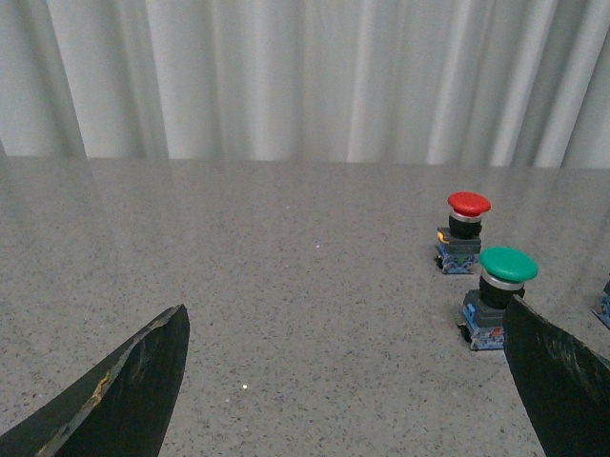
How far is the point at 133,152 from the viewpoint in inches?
27.57

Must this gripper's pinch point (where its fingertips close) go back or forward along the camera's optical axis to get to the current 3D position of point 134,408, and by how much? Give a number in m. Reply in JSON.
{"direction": "back", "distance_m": 0.028}

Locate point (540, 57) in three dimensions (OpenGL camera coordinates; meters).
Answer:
(0.373, 0.279, -0.595)

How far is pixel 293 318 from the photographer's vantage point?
0.322 metres

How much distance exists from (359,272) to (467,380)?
14.3cm

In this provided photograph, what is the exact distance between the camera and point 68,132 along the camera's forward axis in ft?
2.289

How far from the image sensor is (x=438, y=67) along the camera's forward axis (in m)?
0.610

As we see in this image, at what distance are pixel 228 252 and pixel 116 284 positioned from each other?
0.369 feet

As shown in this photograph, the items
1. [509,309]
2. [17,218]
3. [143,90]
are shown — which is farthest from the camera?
[143,90]

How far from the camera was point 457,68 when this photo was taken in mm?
598

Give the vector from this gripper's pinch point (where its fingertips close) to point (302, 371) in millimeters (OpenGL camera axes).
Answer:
(-10, -78, -171)

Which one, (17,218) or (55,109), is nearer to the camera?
(17,218)

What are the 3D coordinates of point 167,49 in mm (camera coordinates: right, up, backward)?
(-216, 291, -593)

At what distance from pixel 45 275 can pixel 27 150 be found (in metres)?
0.444

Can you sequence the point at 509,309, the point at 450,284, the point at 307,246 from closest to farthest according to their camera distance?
the point at 509,309
the point at 450,284
the point at 307,246

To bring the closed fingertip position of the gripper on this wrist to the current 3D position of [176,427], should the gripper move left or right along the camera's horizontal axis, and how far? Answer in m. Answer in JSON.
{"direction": "left", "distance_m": 0.088}

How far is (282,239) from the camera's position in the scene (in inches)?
17.19

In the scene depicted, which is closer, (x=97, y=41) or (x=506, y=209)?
(x=506, y=209)

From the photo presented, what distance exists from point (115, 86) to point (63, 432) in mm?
704

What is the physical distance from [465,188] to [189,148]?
18.44 inches

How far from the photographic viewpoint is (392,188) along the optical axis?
0.573 metres

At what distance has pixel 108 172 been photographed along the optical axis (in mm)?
618

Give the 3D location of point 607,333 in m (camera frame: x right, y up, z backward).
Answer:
(0.251, -0.082, -0.312)

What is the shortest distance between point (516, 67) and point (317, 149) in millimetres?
346

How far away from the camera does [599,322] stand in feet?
1.064

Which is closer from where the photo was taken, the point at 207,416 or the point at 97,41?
the point at 207,416

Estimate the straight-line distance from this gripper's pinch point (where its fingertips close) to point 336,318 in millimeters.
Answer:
227
